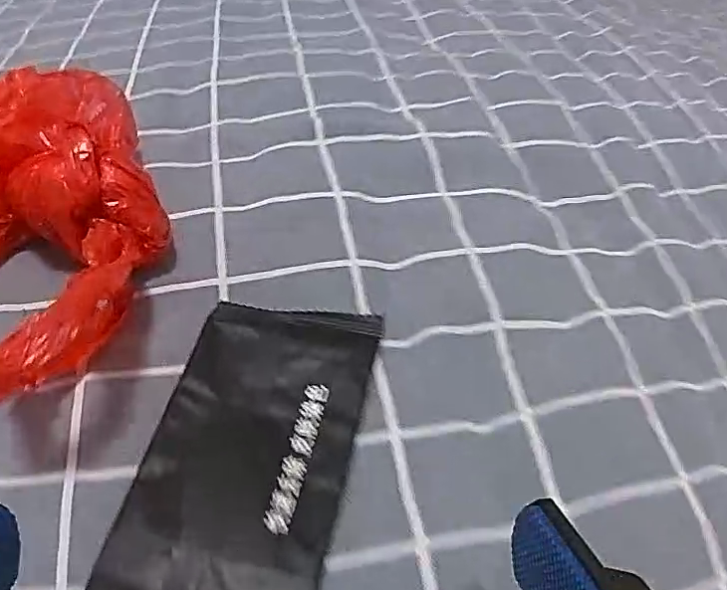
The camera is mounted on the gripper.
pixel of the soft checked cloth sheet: (556,250)
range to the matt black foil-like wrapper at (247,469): 17 centimetres
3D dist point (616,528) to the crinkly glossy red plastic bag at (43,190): 22 centimetres
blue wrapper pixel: No blue wrapper in this image
